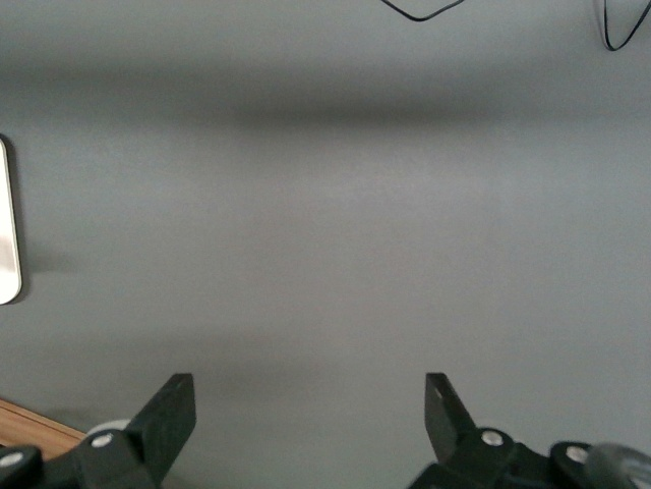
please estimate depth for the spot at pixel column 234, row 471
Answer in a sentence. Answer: The camera is 64.1 cm from the spot at pixel column 234, row 471.
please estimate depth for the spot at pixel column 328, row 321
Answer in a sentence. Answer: The camera is 60.7 cm from the spot at pixel column 328, row 321.
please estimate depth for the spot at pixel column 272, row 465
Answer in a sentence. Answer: The camera is 64.0 cm from the spot at pixel column 272, row 465.
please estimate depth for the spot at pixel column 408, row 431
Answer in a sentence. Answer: The camera is 63.9 cm from the spot at pixel column 408, row 431.
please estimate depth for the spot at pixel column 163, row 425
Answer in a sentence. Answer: The camera is 11.9 cm from the spot at pixel column 163, row 425.
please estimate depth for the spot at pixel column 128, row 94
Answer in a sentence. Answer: The camera is 55.6 cm from the spot at pixel column 128, row 94.
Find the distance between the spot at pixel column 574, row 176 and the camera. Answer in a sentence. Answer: I'd estimate 58.2 cm.
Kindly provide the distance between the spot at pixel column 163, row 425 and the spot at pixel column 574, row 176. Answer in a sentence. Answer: That's roughly 62.7 cm.
